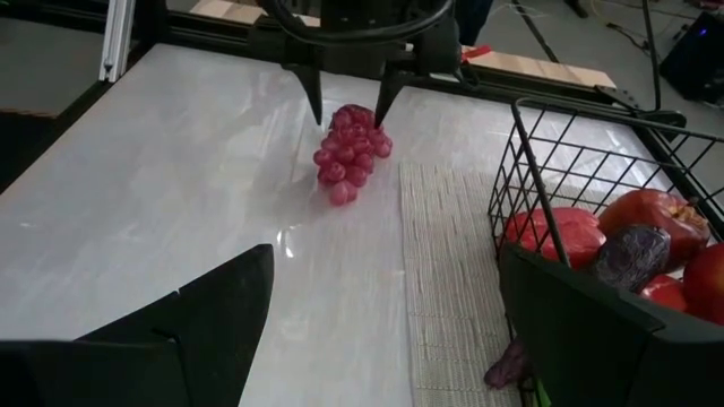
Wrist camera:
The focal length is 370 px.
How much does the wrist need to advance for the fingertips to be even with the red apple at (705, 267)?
about 135 millimetres
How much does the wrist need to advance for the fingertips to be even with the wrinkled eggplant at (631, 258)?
about 124 millimetres
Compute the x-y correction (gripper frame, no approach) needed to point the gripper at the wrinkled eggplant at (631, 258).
right by 175 millimetres and down by 66 millimetres
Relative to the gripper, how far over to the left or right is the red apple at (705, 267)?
right by 240 millimetres
